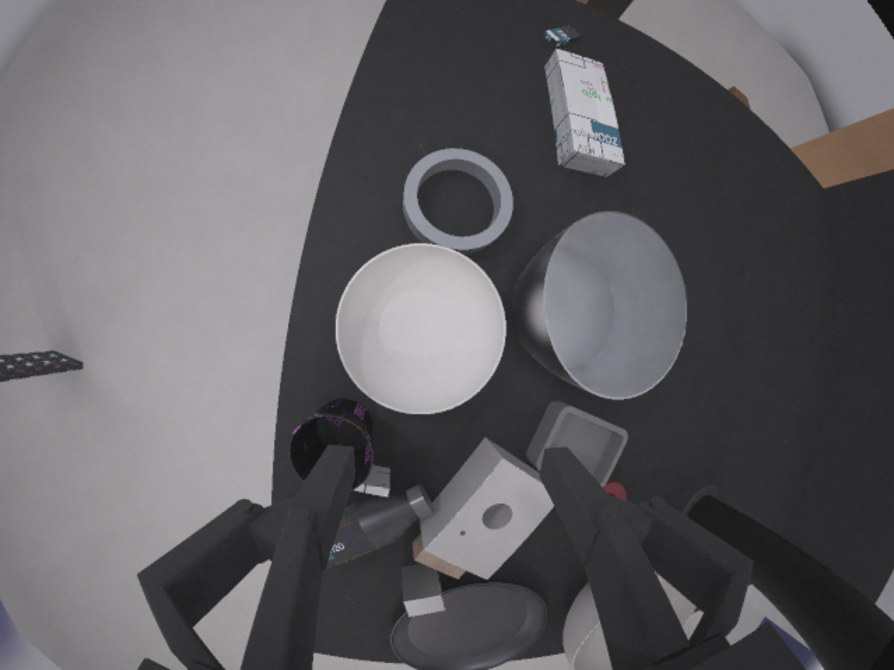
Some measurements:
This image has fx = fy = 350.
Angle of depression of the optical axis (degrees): 81
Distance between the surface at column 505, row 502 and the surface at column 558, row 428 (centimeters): 9.9
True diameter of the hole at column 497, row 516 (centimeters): 2.7
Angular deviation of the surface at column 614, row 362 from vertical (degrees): 9
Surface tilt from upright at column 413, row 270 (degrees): 53
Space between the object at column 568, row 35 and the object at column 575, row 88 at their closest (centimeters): 4.7
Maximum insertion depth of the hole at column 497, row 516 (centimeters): 3.6
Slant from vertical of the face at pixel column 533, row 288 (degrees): 3
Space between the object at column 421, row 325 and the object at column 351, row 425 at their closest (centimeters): 1.7
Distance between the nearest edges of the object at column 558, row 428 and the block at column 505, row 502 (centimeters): 0.4
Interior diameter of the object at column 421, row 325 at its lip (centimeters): 13.2
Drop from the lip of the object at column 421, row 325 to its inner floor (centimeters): 3.9
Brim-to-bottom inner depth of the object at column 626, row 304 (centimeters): 9.5
